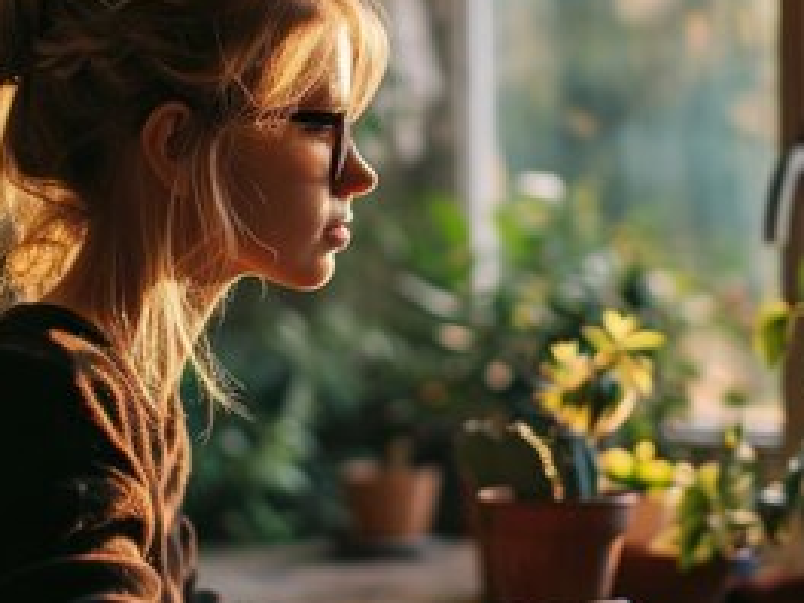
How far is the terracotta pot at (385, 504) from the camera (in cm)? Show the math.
Opposite edges: (344, 504), (438, 504)
Actual span ≈ 15.8 cm
Span in pixels = 438 − 344 = 94 px
Focal length ≈ 1870 px
Depth = focal length × actual span / span in pixels = 1870 × 15.8 / 94 = 314.3 cm
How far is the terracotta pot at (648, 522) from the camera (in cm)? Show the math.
Opposite edges: (657, 491), (657, 554)
Actual span ≈ 7.8 cm
Span in pixels = 554 − 491 = 63 px
Depth = focal length × actual span / span in pixels = 1870 × 7.8 / 63 = 231.5 cm
